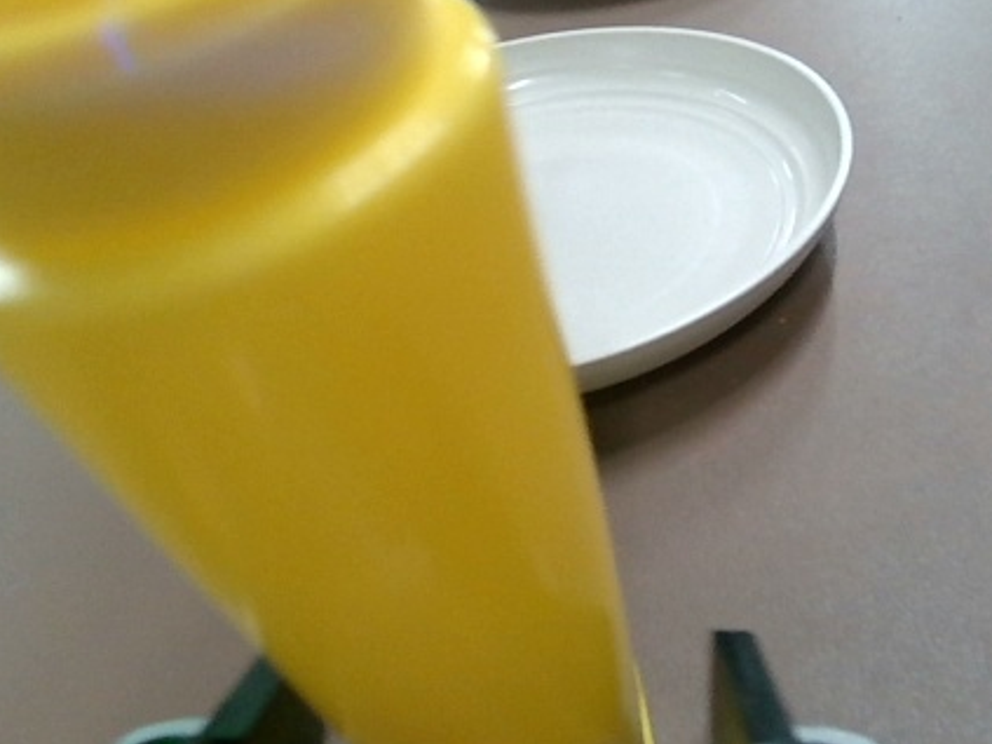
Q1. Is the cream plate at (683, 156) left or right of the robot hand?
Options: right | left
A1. right

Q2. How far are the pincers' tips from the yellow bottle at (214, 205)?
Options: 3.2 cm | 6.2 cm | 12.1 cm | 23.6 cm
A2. 12.1 cm

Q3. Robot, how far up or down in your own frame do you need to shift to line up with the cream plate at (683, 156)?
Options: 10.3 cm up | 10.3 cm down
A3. 10.3 cm up

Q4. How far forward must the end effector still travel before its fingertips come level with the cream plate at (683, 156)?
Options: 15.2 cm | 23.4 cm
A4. 15.2 cm

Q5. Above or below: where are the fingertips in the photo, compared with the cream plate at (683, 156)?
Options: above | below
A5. below

